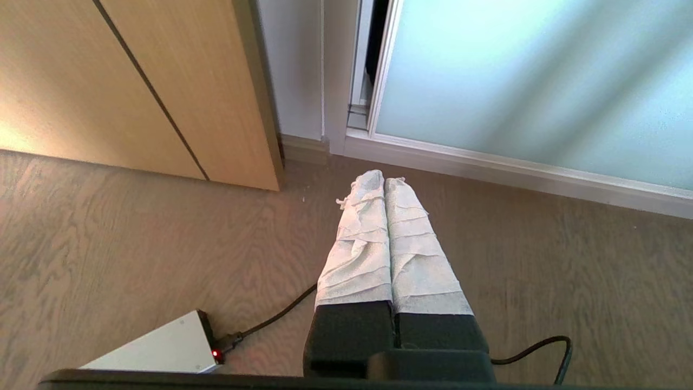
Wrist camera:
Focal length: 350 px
[request] Could you estimate how far the floor at (135, 244) is from the camera?
[reply] Its depth is about 686 mm.
[request] Okay, the spot at pixel (253, 324) versus the spot at pixel (337, 194): which one's closer to the camera?
[reply] I'd say the spot at pixel (253, 324).
[request] What's the length of the vector from the floor at (135, 244) to the spot at pixel (181, 278)?
[reply] About 122 mm, straight-line.
[request] distance camera the spot at pixel (181, 278)
[reply] The spot at pixel (181, 278) sits about 666 mm away.
[request] how far away is the spot at pixel (253, 324) from the spot at pixel (13, 367)
[reply] Straight line: 404 mm.
[request] Need the camera-distance difference: the spot at pixel (43, 161) minus the spot at pixel (13, 367).
[reply] 156 mm farther.
[request] What is the Euclidean distance between the spot at pixel (43, 161) and the spot at pixel (337, 194)?
[reply] Approximately 638 mm.
[request] What's the 3D distance the spot at pixel (233, 70) to the spot at pixel (270, 239)?
[reply] 372 mm or so.
